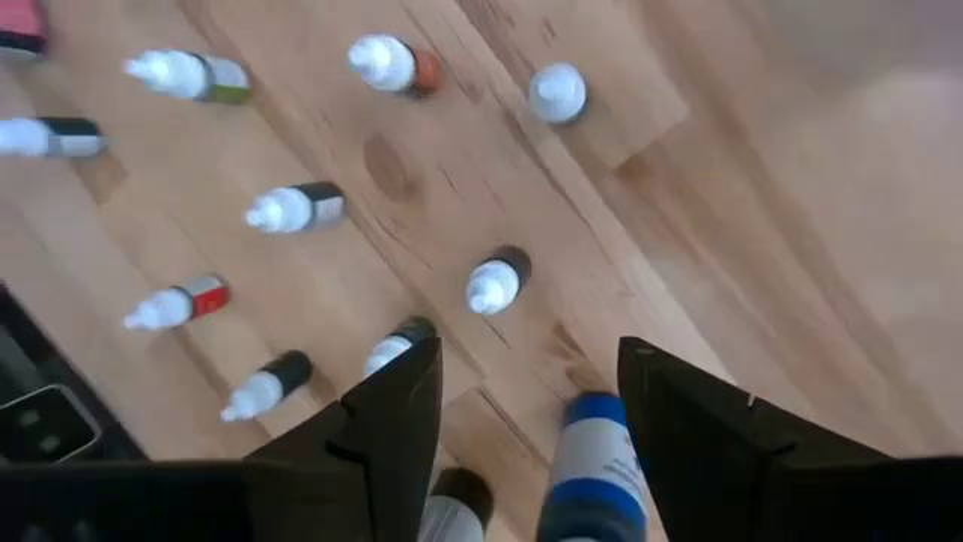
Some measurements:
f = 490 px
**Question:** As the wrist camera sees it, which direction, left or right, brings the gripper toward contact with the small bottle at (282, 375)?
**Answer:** left

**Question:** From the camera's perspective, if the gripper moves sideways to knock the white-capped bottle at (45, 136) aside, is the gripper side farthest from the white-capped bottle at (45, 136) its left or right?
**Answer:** right

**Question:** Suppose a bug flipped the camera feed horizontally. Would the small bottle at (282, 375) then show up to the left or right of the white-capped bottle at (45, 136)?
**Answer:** left

